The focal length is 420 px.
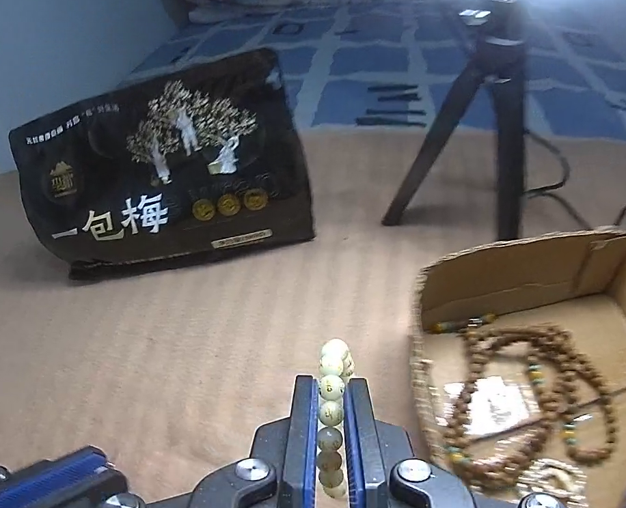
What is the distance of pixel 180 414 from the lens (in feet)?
0.832

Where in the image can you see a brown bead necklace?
[532,390]

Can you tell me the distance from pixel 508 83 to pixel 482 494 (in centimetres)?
22.9

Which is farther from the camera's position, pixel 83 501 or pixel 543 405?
pixel 543 405

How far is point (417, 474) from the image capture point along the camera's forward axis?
0.242 feet

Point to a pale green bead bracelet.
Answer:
[331,412]

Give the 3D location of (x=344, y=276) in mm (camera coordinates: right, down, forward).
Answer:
(23, 16, 312)

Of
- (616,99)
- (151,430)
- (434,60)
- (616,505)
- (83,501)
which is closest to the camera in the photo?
(83,501)

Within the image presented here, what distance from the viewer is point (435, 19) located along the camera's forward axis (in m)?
0.725

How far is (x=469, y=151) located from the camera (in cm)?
39.0

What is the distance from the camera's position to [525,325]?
249 millimetres

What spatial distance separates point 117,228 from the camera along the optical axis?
0.308m

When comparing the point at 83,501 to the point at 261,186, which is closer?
the point at 83,501

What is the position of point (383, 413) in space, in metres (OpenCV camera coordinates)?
(0.042, 0.095, 0.235)

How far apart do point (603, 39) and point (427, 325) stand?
837 mm

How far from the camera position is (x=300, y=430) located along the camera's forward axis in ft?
0.305

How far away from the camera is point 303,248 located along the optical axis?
0.337m

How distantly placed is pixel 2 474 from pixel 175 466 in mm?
129

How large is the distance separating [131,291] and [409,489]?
316mm
